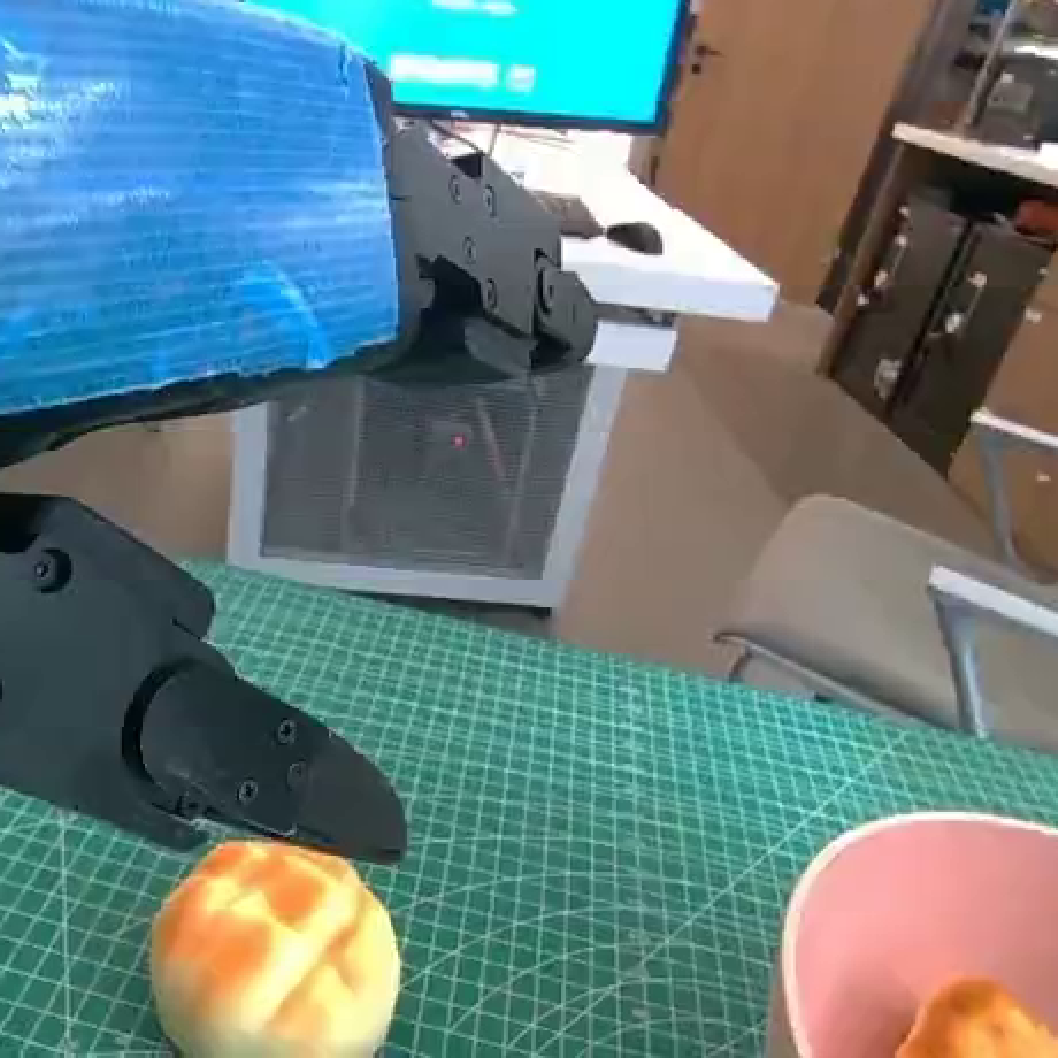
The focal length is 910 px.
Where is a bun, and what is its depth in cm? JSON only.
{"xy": [274, 948], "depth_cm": 26.7}
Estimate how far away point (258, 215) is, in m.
0.074
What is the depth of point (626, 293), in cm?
113.5
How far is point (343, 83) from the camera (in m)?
0.080
